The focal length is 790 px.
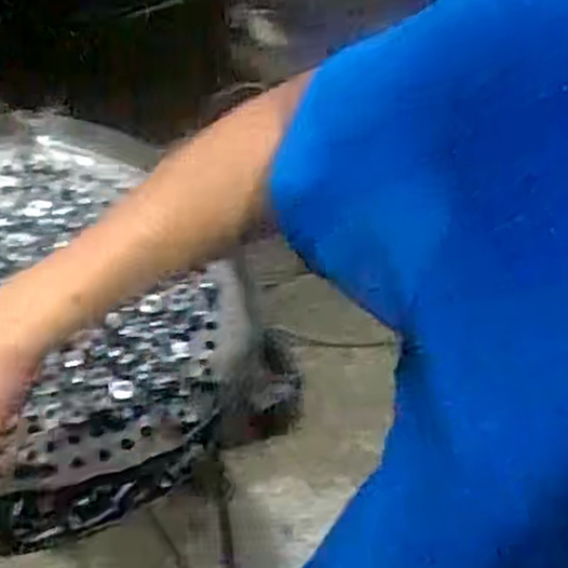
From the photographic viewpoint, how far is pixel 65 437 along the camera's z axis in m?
0.577

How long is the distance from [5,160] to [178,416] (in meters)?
0.324

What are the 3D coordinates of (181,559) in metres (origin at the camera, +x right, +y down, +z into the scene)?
(-0.175, 0.461, 1.337)

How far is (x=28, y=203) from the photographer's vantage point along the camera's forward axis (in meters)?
0.726

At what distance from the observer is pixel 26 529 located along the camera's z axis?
22.27 inches

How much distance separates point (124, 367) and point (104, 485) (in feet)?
0.297

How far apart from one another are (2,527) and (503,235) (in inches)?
16.77

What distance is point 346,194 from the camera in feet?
1.154

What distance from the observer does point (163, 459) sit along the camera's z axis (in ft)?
1.987

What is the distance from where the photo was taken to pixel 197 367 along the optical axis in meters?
0.646

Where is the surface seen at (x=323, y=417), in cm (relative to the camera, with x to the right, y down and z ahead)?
(6.5, 24.5, 151.2)

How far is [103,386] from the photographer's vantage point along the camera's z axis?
23.75 inches

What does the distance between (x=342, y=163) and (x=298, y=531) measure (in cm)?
115.8

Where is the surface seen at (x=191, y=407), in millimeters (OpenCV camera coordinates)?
(-73, 96, 615)

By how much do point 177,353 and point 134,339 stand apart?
48 millimetres

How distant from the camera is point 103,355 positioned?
61.2 centimetres

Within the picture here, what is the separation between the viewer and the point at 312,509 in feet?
4.708
